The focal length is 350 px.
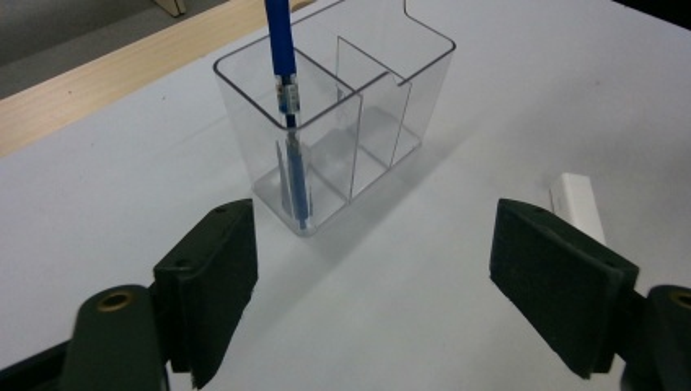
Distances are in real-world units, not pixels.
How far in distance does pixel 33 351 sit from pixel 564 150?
372mm

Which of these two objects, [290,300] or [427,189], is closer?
[290,300]

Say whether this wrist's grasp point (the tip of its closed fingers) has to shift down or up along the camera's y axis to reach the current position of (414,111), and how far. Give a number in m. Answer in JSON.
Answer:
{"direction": "up", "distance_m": 0.059}

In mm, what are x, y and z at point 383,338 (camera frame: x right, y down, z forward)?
(22, 80, 196)

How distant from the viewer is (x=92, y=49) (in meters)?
1.398

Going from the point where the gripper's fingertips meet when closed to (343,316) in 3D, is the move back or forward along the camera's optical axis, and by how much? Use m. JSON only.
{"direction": "forward", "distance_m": 0.089}

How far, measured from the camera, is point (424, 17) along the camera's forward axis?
1.238 ft

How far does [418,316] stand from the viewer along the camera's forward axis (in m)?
0.203

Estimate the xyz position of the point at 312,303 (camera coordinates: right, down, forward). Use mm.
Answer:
(-18, 63, 205)

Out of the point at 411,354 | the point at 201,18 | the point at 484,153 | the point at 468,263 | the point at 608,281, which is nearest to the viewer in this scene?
the point at 608,281

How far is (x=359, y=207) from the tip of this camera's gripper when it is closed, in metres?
0.130

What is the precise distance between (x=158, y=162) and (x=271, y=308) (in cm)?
14.1

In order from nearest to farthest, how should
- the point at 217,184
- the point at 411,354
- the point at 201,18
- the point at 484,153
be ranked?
the point at 411,354, the point at 217,184, the point at 484,153, the point at 201,18

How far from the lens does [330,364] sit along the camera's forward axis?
0.188m

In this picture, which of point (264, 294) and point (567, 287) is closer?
point (567, 287)

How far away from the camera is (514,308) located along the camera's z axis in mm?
208

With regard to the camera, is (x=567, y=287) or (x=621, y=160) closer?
(x=567, y=287)

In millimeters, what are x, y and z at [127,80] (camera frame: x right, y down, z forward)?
(-207, -110, 336)

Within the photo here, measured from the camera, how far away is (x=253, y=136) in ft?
0.580

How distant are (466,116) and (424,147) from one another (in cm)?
5.4

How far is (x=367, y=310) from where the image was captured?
0.205m

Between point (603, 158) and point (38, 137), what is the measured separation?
0.463 m

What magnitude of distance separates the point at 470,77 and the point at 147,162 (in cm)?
28.2

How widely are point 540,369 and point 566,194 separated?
11.1cm

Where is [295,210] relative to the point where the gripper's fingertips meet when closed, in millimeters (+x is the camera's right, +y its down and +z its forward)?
(-39, 3, 93)

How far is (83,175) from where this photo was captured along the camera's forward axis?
249 millimetres

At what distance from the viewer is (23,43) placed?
1.397m
